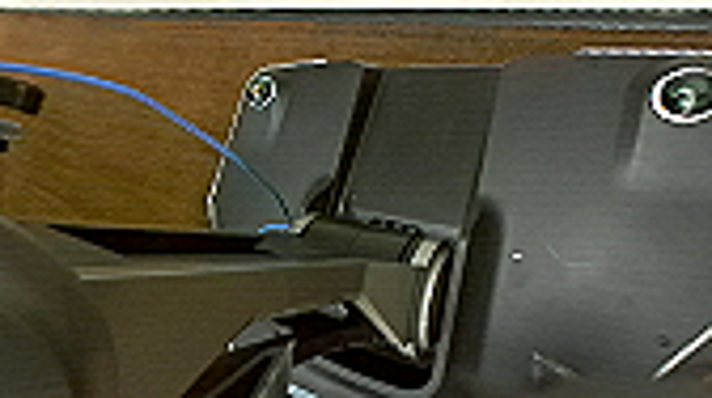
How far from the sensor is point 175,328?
0.154 metres

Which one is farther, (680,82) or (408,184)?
(408,184)

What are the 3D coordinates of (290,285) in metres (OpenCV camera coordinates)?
(-0.037, 0.049, 0.218)

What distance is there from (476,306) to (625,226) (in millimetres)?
163

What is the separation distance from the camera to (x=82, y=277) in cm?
12.4

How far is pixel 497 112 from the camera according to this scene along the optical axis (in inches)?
17.47

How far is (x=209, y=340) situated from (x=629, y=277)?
0.378 meters

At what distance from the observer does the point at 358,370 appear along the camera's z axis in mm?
418

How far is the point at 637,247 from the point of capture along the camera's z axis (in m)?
0.366

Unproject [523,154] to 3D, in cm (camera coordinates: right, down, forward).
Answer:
(18.4, -4.9, 42.2)

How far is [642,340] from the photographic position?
34.9 centimetres

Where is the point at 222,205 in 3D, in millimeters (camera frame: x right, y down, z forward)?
(-218, 11, 629)

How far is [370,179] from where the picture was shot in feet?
1.774

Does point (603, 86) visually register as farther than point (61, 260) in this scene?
Yes

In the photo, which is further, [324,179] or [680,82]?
[324,179]

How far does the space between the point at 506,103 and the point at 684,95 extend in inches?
6.26

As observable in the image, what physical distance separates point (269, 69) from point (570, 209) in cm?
48.5

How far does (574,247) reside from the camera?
0.386 m

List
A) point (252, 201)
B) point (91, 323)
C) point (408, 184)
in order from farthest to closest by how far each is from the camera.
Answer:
point (252, 201), point (408, 184), point (91, 323)

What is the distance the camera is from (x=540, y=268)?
0.391m

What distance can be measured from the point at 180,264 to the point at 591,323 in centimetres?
37.5

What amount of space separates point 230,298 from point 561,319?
0.333 m

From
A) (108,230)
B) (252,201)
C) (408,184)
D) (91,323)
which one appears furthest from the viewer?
(252,201)
